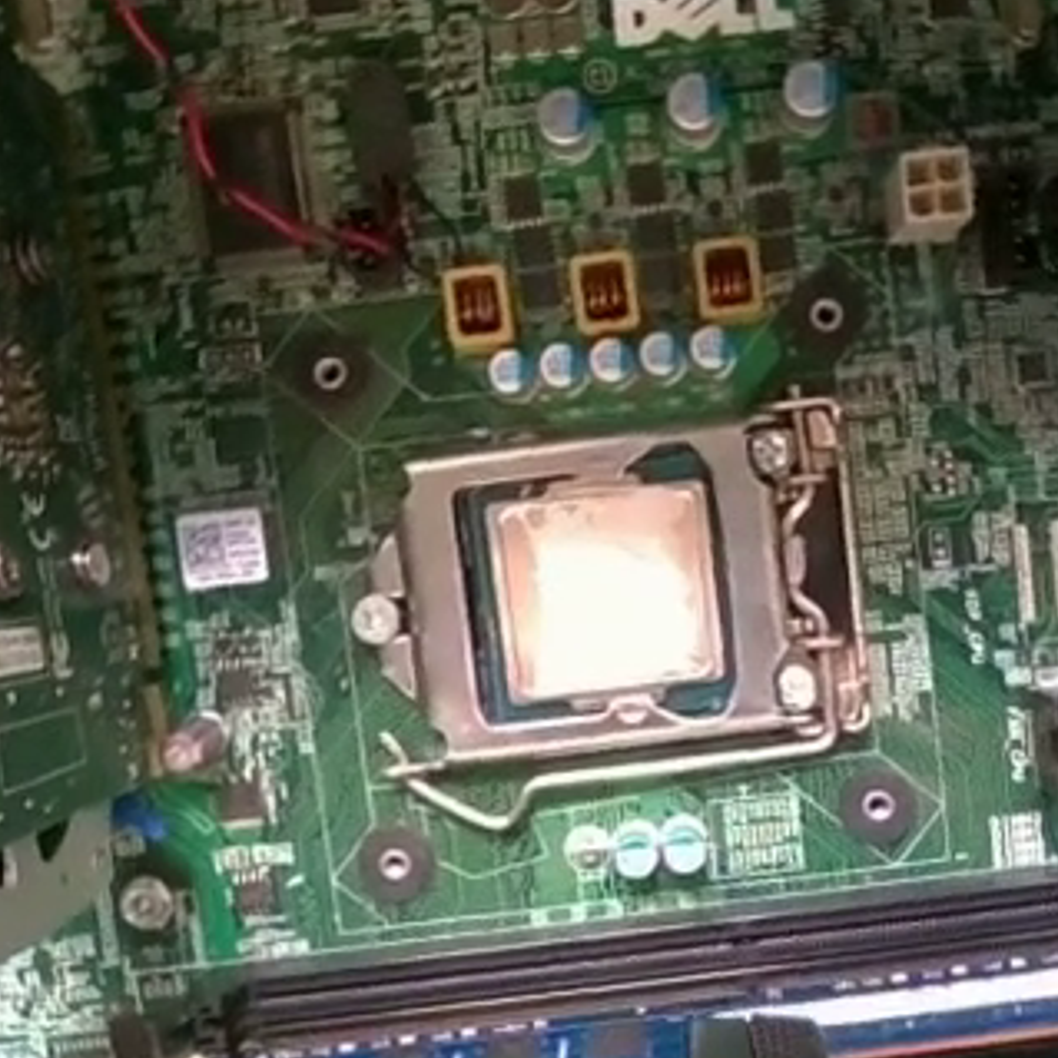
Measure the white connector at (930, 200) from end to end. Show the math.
Real size ≈ 1.3 cm
Endpoints: (930, 147), (930, 243)
Size in the image = 243 - 147 = 96 px
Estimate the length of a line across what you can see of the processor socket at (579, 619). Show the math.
Real size ≈ 7.3 cm
Endpoints: (380, 651), (858, 575)
Size in the image = sqrt((858 - 380)^2 + (651 - 575)^2) = 484 px
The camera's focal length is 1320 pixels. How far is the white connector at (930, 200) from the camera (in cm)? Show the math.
Depth = focal length * real size / size in the image = 1320 * 1.3 / 96 = 17.9 cm
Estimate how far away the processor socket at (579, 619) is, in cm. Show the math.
Depth = focal length * real size / size in the image = 1320 * 7.3 / 484 = 19.9 cm
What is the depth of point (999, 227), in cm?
19.6
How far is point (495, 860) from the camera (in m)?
0.20
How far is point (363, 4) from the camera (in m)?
0.19
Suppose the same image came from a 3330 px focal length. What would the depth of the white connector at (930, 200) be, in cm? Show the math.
Depth = focal length * real size / size in the image = 3330 * 1.3 / 96 = 45.1 cm
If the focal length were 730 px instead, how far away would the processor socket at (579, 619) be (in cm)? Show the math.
Depth = focal length * real size / size in the image = 730 * 7.3 / 484 = 11.0 cm
